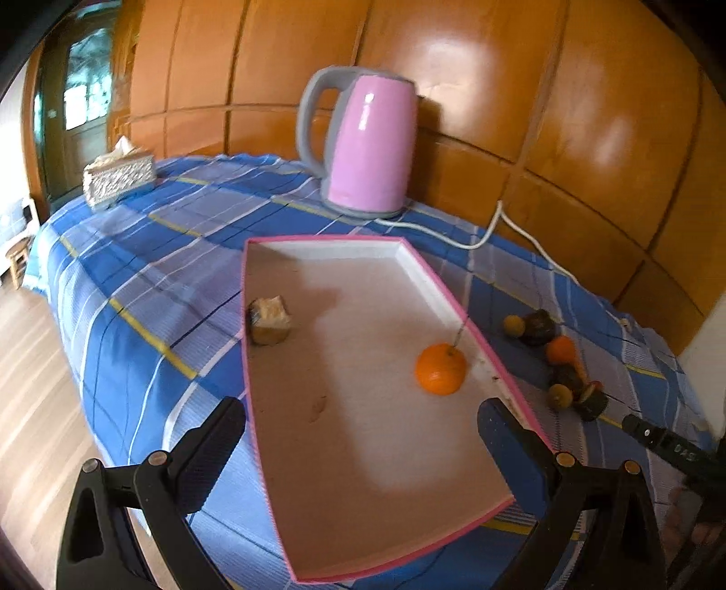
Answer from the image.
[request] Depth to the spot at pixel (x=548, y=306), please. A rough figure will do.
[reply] about 37 centimeters
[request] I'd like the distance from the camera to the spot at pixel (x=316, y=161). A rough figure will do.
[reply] about 38 centimeters
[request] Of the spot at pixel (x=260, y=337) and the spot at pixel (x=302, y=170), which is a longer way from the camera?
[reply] the spot at pixel (x=302, y=170)
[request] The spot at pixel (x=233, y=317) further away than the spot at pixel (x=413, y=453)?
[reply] yep
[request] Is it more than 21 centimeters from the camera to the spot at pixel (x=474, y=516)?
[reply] nope
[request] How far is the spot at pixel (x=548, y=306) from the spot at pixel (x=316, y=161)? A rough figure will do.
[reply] about 43 centimeters
